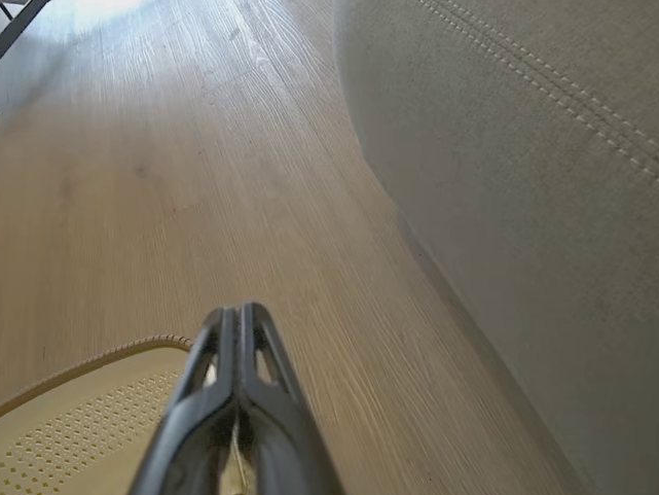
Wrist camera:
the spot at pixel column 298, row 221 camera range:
28.2 in
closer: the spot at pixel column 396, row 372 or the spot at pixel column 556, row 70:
The spot at pixel column 556, row 70
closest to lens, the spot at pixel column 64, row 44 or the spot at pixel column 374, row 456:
The spot at pixel column 374, row 456
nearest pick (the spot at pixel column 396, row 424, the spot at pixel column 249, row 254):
The spot at pixel column 396, row 424
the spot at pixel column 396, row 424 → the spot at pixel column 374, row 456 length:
1.5 in
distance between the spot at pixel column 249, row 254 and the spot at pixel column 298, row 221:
3.2 in
